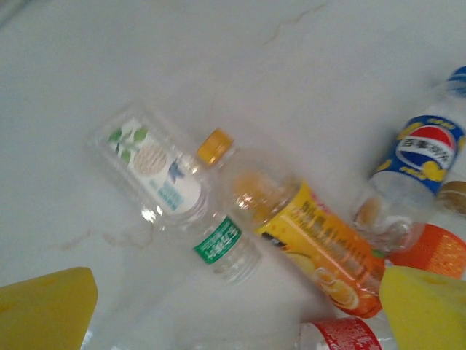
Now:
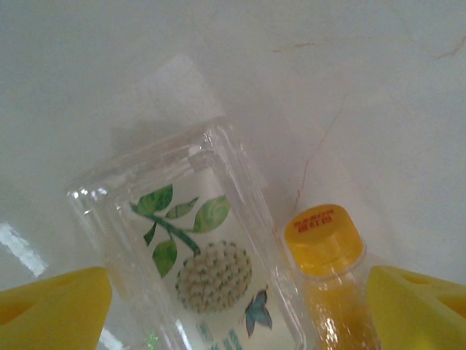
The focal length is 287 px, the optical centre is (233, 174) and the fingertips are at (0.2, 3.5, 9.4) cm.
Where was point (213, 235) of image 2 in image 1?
[143, 143]
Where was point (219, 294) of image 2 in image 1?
[153, 167]
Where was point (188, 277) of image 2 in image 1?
[138, 162]
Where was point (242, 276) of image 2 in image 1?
[161, 157]
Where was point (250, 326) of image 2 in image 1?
[172, 178]
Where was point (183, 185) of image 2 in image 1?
[125, 126]
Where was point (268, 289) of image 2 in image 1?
[176, 162]
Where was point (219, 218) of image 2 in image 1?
[143, 136]
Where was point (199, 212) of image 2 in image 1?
[134, 135]
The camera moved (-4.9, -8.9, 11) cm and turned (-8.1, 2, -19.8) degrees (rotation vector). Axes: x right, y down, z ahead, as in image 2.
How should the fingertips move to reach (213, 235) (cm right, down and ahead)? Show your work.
Same point in image 1: (143, 143)
Lens distortion: small
With the camera's turn undone = (143, 143) rotated by (8.1, -2, 19.8) degrees = (153, 69)
Parallax in y = 69 − 235 = -166 px
Pixels from centre = 69 − 174 = -105 px
Depth = (focal length × move down − pixels from centre × move ahead) / parallax = (287 × (-8.9) − (-105) × 11) / (-166) = (-2554.3 − (-1155)) / (-166) = -1399.3 / (-166) = 8.4 cm
Right of the camera = (x − centre x) × depth / focal length = (213 − 233) × 8.4 / 287 = -0.6 cm
Down from the camera = (y − centre y) × depth / focal length = (235 − 174) × 8.4 / 287 = 1.8 cm
From the fingertips = (right, down, depth) − fingertips = (-0.6, 1.8, 8.4) − (0.2, 3.5, 9.4) = (-0.8, -1.7, -1.0) cm
Between the fingers? no
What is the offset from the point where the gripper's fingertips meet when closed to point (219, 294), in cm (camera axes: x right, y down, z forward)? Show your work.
Same point in image 1: (153, 167)
Lens distortion: small
With the camera's turn undone = (153, 167) rotated by (8.1, -2, 19.8) degrees = (155, 97)
Parallax in y = 97 − 294 = -197 px
Pixels from centre = 97 − 174 = -77 px
Depth = (focal length × move down − pixels from centre × move ahead) / parallax = (287 × (-8.9) − (-77) × 11) / (-197) = (-2554.3 − (-847)) / (-197) = -1707.3 / (-197) = 8.7 cm
Right of the camera = (x − centre x) × depth / focal length = (219 − 233) × 8.7 / 287 = -0.4 cm
Down from the camera = (y − centre y) × depth / focal length = (294 − 174) × 8.7 / 287 = 3.6 cm
From the fingertips = (right, down, depth) − fingertips = (-0.4, 3.6, 8.7) − (0.2, 3.5, 9.4) = (-0.6, 0.1, -0.7) cm
Between the fingers? yes
